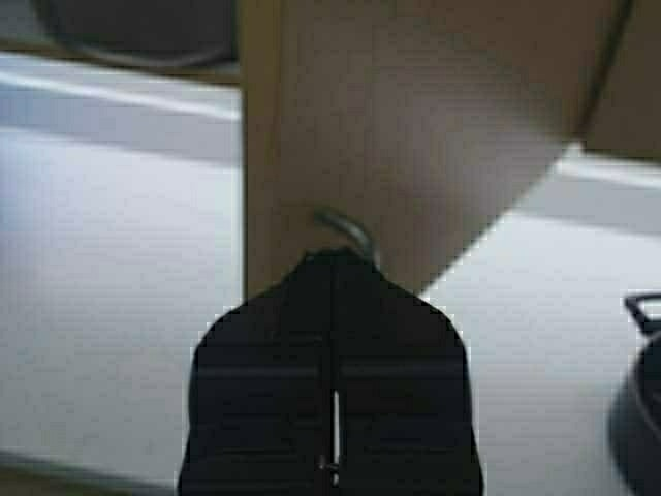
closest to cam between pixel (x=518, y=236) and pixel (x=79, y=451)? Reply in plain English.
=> The closer one is pixel (x=79, y=451).
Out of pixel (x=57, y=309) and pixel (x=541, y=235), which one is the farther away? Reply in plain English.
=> That's pixel (x=541, y=235).
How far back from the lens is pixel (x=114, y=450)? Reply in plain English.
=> Roughly 682 mm.
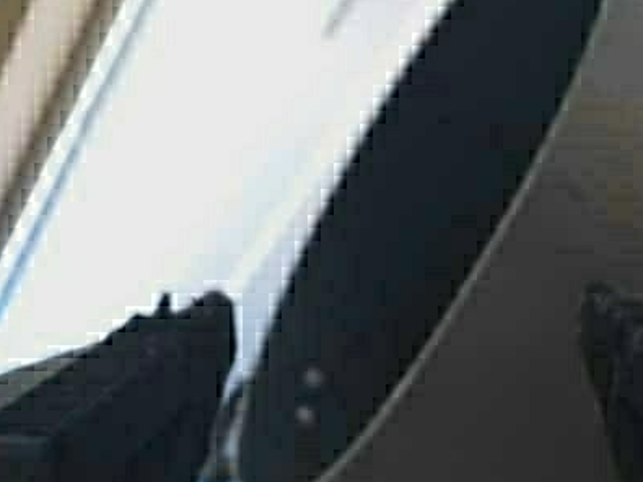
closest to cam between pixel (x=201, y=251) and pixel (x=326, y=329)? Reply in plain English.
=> The closer one is pixel (x=326, y=329).
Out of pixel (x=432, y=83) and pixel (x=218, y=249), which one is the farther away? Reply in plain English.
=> That's pixel (x=218, y=249).
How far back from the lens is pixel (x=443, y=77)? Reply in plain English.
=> Roughly 493 mm.
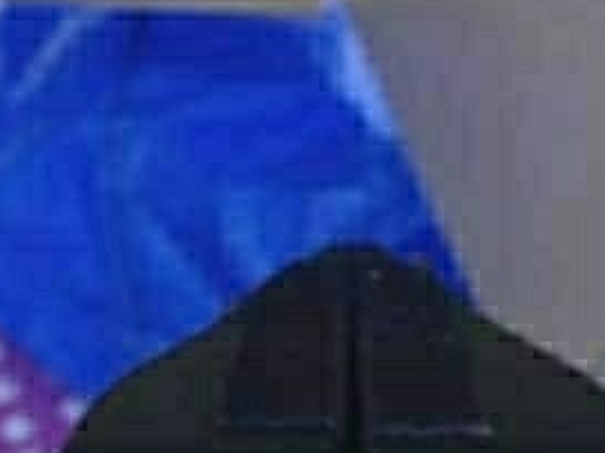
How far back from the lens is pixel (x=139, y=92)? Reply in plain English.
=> Roughly 792 mm.
